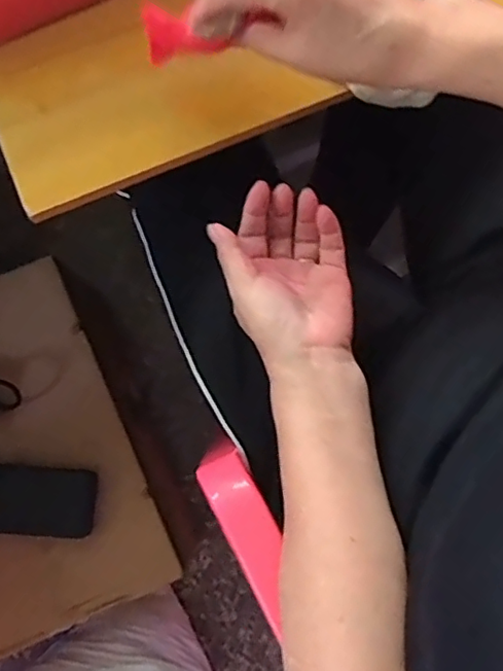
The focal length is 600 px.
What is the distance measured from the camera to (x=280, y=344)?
0.385m

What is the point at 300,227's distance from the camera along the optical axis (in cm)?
44.4

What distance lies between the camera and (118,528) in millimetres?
702

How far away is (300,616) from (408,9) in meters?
0.343

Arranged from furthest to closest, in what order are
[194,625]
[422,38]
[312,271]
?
[194,625], [312,271], [422,38]

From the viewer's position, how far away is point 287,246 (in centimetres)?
44.8

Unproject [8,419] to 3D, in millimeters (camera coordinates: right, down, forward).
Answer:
(-292, 100, 718)

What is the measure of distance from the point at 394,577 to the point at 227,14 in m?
0.340

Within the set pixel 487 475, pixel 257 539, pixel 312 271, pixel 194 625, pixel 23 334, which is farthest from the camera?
pixel 194 625

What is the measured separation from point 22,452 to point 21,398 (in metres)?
0.063

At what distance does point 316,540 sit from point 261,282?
162 mm

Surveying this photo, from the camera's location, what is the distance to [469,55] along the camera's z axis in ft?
1.060

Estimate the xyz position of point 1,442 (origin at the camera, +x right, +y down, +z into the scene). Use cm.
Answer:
(-29.7, 12.6, 71.1)

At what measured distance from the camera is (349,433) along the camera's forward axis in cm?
36.6

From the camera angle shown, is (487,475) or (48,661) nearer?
(487,475)

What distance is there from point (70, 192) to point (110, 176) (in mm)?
31

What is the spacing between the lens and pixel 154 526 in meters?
0.708

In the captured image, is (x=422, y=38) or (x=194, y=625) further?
(x=194, y=625)

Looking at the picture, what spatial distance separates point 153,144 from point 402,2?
202 mm

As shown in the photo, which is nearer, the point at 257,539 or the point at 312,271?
the point at 257,539

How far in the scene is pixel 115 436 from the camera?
2.392ft

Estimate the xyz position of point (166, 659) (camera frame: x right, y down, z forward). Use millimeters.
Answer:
(-106, 398, 752)

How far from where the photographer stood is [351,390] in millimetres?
380
